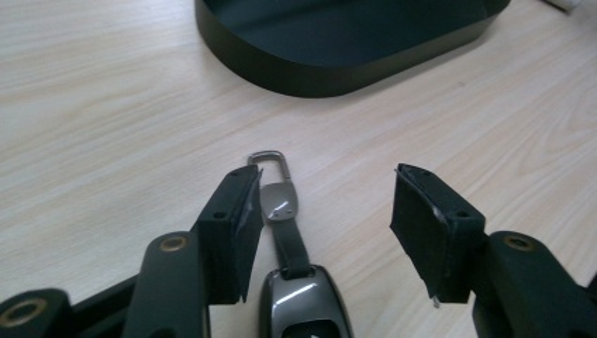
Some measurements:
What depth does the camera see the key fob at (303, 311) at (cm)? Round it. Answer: 12
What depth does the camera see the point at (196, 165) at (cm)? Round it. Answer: 16
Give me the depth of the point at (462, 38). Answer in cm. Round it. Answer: 25
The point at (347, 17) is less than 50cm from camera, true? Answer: yes
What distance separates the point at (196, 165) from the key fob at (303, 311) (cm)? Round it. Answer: 9
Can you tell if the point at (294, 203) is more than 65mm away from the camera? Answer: yes
